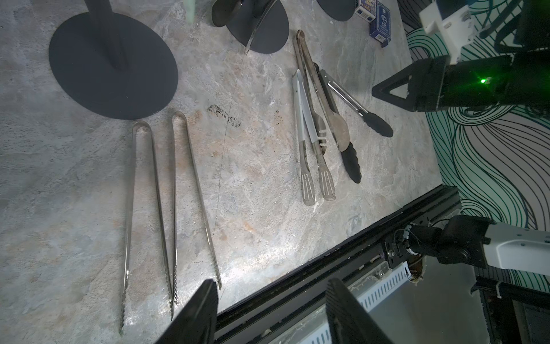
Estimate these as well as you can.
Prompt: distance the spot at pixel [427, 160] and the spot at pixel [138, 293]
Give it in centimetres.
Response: 74.8cm.

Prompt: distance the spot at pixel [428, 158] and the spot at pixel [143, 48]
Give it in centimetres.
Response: 74.1cm.

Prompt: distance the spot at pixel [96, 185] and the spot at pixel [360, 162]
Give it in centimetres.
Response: 48.0cm.

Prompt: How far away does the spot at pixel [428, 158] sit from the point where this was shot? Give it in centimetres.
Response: 58.6cm.

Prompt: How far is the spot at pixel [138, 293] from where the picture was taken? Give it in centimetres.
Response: 24.8cm.

